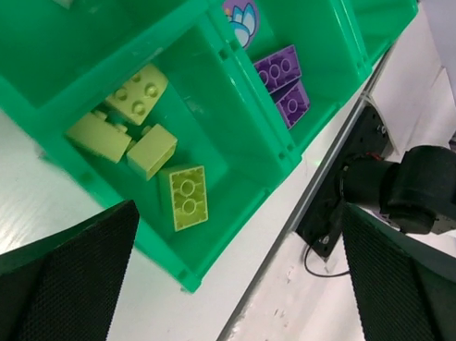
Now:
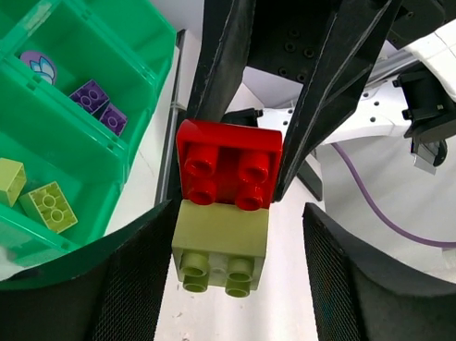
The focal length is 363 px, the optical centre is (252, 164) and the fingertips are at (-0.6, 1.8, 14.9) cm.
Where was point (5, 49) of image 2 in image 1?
out of view
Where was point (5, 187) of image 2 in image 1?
[147, 165]
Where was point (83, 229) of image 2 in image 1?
[211, 233]
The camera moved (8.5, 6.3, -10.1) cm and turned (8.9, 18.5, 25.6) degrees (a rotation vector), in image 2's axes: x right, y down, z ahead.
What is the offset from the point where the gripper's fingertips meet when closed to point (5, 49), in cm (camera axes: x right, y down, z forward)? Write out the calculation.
Same point in image 1: out of view, so can't triangulate
Depth by eye ≈ 29.4 cm
Right of the camera ≈ -20.3 cm
Down from the camera ≈ -9.5 cm
Offset = (right, down, depth) − fingertips = (-20.3, -9.5, 29.4) − (-0.6, 1.8, 14.9) = (-19.7, -11.3, 14.5) cm
Between the fingers? no
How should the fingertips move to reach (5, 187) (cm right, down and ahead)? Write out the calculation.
Same point in image 1: (147, 165)
Lens distortion: small
Without the rotation = (147, 165) rotated by (-8.9, -18.5, -25.6) degrees = (28, 309)
Shift in y = 309 − 187 = 122 px
Pixels from centre = 309 − 164 = 145 px
Depth = (focal length × move down − pixels from centre × move ahead) ÷ shift = (363 × 6.3 − 145 × (-10.1)) ÷ 122 = (2286.9 − (-1464.5)) ÷ 122 = 3751.4 ÷ 122 = 30.7 cm
Right of the camera ≈ -21.2 cm
Down from the camera ≈ 1.9 cm
Offset = (right, down, depth) − fingertips = (-21.2, 1.9, 30.7) − (-0.6, 1.8, 14.9) = (-20.6, 0.1, 15.8) cm
Between the fingers? no
